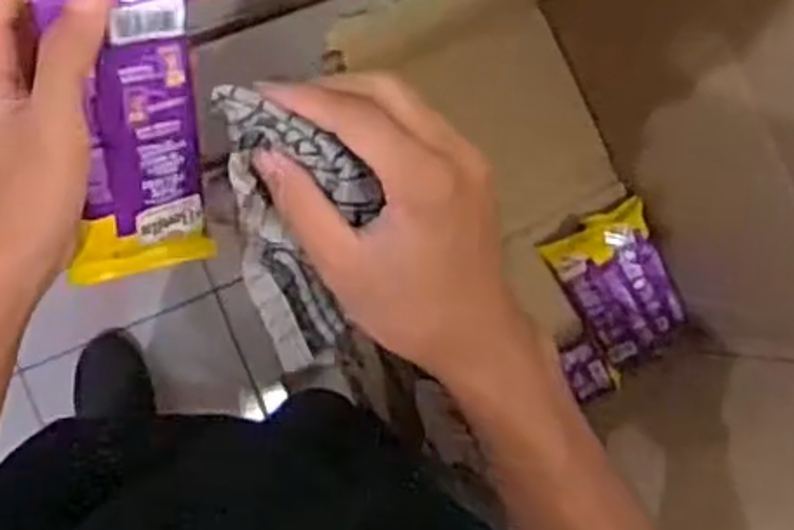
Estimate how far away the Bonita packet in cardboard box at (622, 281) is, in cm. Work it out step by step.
Opposite edges: (584, 215), (652, 351)
Physical size ≈ 16.3 cm
Size in pixels = √((652 - 584)² + (351 - 215)²) = 152 px
Focal length ≈ 1030 px
Depth = focal length × physical size / size in pixels = 1030 × 16.3 / 152 = 110.5 cm
